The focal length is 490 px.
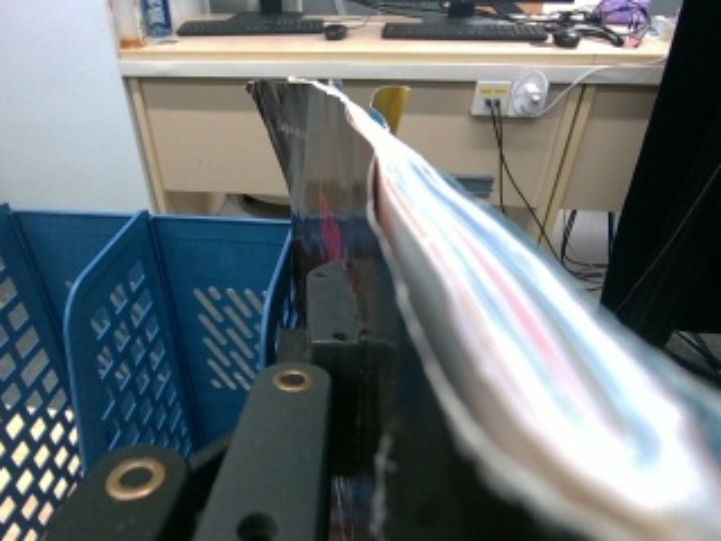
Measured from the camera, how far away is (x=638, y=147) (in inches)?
52.12

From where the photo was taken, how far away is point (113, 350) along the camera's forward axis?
0.734ft

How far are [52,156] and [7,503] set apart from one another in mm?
1385

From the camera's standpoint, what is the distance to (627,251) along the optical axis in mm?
1227

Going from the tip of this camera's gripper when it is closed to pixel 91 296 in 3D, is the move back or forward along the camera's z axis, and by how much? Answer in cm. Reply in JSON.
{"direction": "forward", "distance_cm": 8.9}

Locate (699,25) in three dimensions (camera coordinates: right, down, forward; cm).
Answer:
(60.0, -43.6, 92.7)

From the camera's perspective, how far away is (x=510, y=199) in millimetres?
1410

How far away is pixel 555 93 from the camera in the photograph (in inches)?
48.58

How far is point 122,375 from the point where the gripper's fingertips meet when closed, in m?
0.185

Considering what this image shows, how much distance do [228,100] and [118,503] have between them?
4.489 ft

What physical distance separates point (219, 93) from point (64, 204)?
658 mm

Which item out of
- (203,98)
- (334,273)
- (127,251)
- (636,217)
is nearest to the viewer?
(334,273)

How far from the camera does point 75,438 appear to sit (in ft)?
1.073

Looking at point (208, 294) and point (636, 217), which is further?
point (636, 217)

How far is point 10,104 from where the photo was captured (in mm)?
1295

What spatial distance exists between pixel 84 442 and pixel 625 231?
4.117 feet

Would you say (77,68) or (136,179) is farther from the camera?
(136,179)

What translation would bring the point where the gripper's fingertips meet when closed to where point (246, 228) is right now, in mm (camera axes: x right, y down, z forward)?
(-58, -28, 140)

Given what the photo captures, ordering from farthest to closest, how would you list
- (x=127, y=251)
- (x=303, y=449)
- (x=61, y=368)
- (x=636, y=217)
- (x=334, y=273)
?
(x=636, y=217)
(x=61, y=368)
(x=127, y=251)
(x=334, y=273)
(x=303, y=449)

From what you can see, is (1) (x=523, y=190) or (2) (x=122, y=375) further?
(1) (x=523, y=190)

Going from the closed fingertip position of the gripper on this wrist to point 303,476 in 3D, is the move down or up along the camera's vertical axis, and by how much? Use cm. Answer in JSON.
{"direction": "down", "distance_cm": 1.8}

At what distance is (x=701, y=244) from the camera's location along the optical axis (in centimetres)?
109.1

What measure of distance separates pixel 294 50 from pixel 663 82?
2.663 feet

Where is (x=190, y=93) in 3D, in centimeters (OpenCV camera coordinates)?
(-46.0, -47.9, 128.4)

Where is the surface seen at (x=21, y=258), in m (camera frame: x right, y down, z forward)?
(-0.194, -0.007, 0.262)

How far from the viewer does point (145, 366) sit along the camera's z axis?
0.259m

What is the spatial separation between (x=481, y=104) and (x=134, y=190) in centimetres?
102.2
